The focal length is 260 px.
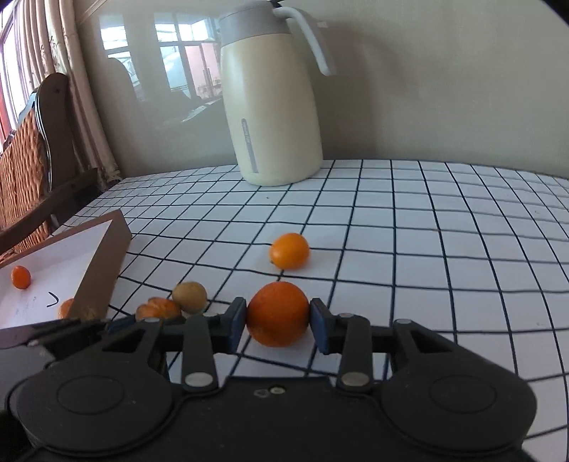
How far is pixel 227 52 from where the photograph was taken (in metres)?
0.288

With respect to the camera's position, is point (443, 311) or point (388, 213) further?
point (388, 213)

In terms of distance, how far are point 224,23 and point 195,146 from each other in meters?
0.319

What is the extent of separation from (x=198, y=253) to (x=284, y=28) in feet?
1.012

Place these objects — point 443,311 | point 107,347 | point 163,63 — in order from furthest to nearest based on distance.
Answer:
point 163,63
point 443,311
point 107,347

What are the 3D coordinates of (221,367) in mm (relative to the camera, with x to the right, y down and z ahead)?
(-38, 84, 161)

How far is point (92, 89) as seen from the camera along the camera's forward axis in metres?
0.534

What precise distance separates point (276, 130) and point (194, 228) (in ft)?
0.544

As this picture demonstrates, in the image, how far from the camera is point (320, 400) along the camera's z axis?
0.051 m

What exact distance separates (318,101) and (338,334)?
41.9cm

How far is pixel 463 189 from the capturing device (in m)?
0.283

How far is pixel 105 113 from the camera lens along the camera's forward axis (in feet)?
1.886

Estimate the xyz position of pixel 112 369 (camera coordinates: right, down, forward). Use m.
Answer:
(-0.043, 0.033, 0.053)

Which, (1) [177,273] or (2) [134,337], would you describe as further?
(1) [177,273]

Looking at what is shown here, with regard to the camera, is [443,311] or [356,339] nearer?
[356,339]

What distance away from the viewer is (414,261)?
0.678 feet

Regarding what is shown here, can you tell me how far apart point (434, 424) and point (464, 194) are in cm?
32.6

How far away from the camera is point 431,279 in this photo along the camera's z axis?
18.5 cm

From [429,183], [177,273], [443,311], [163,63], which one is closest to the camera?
[443,311]

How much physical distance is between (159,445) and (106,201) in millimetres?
627

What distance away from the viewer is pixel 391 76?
338 millimetres

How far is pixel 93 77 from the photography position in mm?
510

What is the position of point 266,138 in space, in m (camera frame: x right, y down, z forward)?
(-0.016, -0.136, 0.334)
